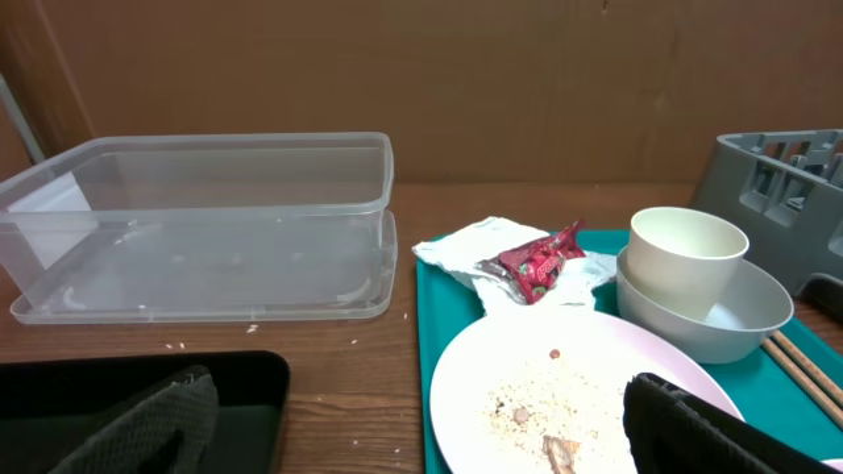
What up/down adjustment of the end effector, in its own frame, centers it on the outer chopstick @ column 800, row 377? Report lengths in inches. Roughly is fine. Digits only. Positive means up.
-6
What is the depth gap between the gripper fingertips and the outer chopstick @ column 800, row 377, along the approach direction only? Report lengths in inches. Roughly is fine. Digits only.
6
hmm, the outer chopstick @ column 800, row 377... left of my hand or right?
right
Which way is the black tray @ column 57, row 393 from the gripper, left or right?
left
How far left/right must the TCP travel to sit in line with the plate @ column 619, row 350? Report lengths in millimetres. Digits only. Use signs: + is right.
142
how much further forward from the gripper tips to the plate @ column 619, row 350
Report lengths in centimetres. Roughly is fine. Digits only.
17
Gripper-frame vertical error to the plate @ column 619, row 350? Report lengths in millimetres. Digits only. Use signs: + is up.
-137
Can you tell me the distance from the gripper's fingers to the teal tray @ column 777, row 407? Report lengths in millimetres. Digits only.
314
